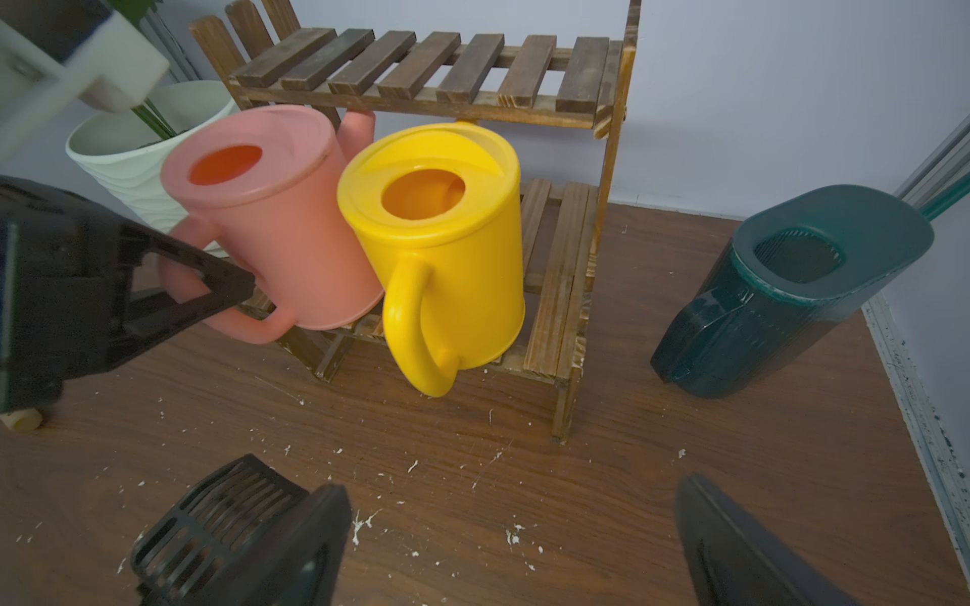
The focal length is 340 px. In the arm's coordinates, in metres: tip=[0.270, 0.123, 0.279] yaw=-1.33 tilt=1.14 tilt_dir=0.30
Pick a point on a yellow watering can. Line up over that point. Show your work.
Yellow watering can: pixel (429, 188)
Going straight down, the gripper lands at: (536, 565)
Gap right in the image ≈ -0.041 m
Gap up in the image ≈ 0.143 m
Image right, in the arm's axes = (cos(yaw), sin(yaw)) = (cos(-1.33), sin(-1.33)) = (0.238, -0.971)
Image up, in the arm's axes = (-sin(yaw), cos(yaw)) = (0.971, 0.238)
Move = gap right × image right + gap up × image up = -0.041 × (0.238, -0.971) + 0.143 × (0.971, 0.238) = (0.129, 0.074) m
Goal = tip + move = (0.270, 0.123) + (0.129, 0.074) = (0.399, 0.197) m
Length of the move = √(0.129² + 0.074²) = 0.149 m
Lined up to begin with (within 0.02 m)? 0.149 ≥ 0.02, so no
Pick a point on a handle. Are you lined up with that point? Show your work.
Handle: pixel (429, 371)
Going straight down, the gripper lands at: (536, 565)
Gap right in the image ≈ -0.044 m
Gap up in the image ≈ 0.064 m
Image right, in the arm's axes = (cos(yaw), sin(yaw)) = (cos(-1.33), sin(-1.33)) = (0.238, -0.971)
Image up, in the arm's axes = (-sin(yaw), cos(yaw)) = (0.971, 0.238)
Move = gap right × image right + gap up × image up = -0.044 × (0.238, -0.971) + 0.064 × (0.971, 0.238) = (0.052, 0.058) m
Goal = tip + move = (0.270, 0.123) + (0.052, 0.058) = (0.322, 0.181) m
Length of the move = √(0.052² + 0.058²) = 0.078 m
Lined up (within 0.02 m)? 0.078 ≥ 0.02, so no
